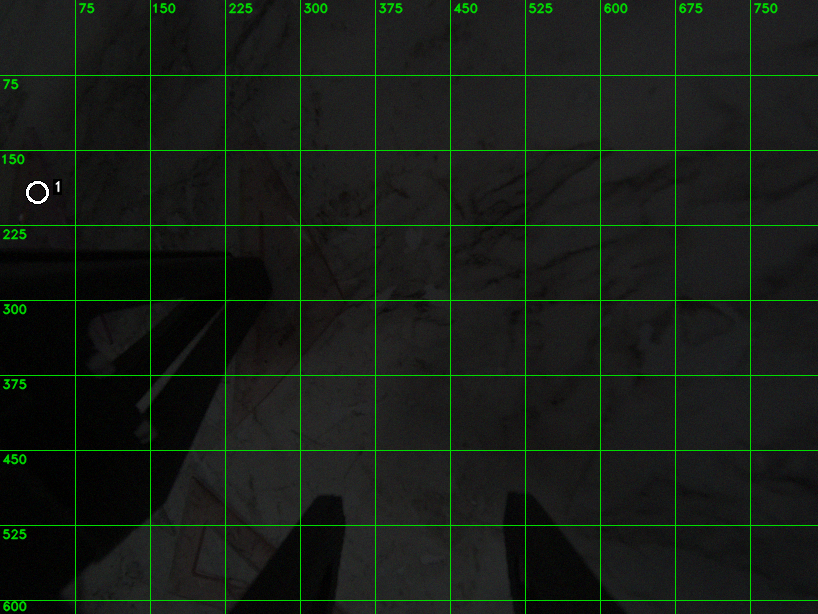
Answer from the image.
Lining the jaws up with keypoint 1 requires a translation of 0.22 metres left and 0.06 metres up.
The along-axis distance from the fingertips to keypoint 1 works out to 0.15 metres.
